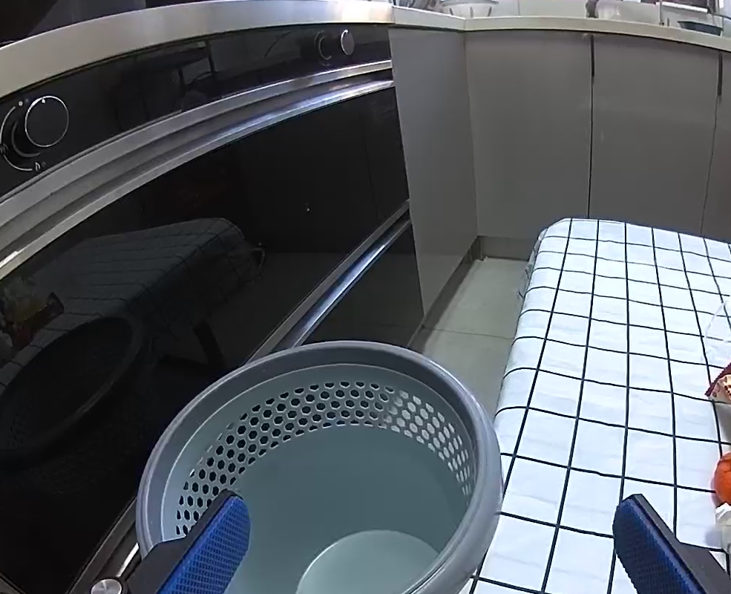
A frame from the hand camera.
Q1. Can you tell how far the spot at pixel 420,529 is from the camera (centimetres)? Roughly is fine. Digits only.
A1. 46

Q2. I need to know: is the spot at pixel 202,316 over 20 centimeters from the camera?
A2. yes

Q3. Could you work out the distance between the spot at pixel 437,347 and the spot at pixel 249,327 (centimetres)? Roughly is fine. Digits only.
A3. 65

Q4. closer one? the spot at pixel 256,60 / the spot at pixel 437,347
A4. spot at pixel 256,60

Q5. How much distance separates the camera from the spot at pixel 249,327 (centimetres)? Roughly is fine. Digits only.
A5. 54

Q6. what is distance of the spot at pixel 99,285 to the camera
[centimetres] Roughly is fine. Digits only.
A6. 35

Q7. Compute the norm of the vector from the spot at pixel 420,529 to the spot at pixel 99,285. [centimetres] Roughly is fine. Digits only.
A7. 42

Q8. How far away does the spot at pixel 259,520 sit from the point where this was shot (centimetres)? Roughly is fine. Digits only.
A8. 41

